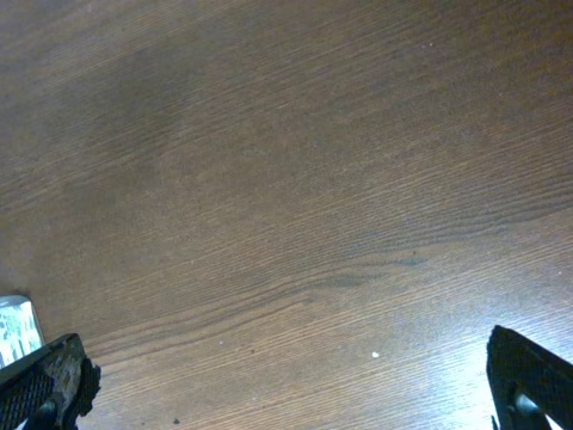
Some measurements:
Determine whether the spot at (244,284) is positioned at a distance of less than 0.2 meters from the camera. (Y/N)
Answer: N.
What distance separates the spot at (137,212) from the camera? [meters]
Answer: Around 0.348 meters.
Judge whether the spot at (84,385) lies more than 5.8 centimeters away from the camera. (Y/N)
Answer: Y.
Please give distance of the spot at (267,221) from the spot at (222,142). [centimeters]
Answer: Around 8.2 centimeters.
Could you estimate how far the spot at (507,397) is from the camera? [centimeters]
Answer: Around 8.2 centimeters.
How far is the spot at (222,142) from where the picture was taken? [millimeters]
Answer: Around 346 millimeters.
